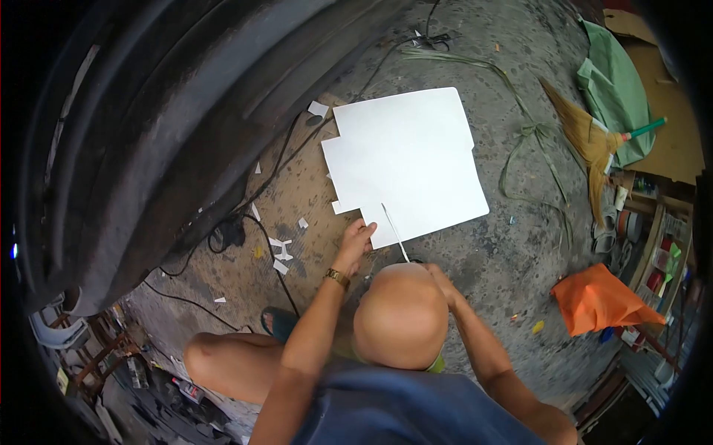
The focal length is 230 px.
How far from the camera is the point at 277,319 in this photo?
61.1 cm

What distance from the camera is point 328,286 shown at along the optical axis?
16.11 inches

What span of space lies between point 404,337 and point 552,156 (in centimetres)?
75.0

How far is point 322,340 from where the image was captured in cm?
34.9

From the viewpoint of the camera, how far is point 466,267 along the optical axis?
637mm

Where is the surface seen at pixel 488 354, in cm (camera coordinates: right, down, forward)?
(23.8, 24.4, 33.8)

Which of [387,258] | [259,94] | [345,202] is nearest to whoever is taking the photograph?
[259,94]

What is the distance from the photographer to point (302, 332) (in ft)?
1.125

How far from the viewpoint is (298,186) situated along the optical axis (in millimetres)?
572

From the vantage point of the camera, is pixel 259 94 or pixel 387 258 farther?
pixel 387 258

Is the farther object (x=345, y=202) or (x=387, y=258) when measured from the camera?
(x=387, y=258)

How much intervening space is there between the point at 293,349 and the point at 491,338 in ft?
1.213

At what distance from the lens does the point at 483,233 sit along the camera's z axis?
0.613 metres

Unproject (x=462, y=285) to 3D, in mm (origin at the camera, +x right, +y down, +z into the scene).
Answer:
(309, 183, 654)

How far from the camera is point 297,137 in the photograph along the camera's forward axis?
0.536m

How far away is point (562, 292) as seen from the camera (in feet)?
2.010

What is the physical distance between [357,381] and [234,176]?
477mm

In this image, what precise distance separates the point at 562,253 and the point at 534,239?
0.640 feet

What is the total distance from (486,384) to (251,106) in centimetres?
59.7

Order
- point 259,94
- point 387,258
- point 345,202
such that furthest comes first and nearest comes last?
point 387,258, point 345,202, point 259,94

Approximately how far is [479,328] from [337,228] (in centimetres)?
41.9

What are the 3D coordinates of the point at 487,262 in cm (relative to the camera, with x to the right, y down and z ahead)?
(38.8, 10.9, 63.5)
